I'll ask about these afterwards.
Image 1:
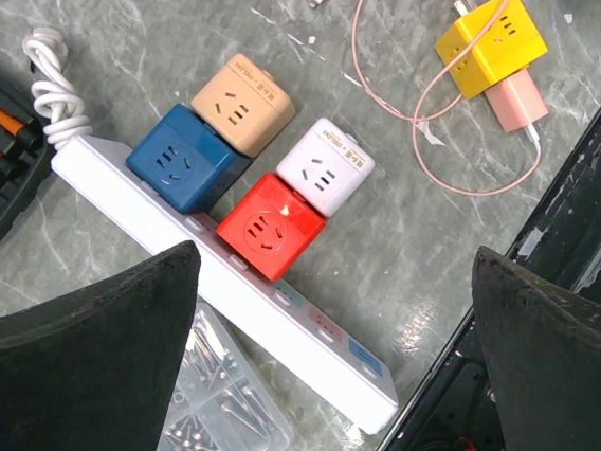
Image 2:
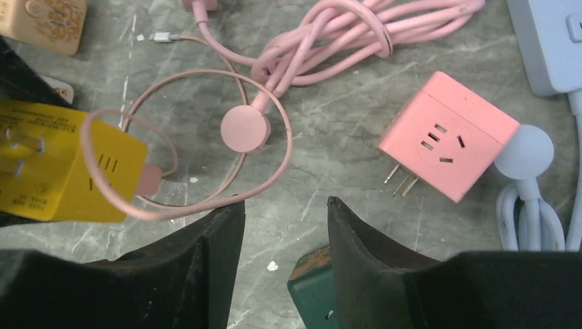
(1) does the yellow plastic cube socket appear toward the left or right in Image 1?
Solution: right
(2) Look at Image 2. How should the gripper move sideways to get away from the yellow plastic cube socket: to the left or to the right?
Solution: right
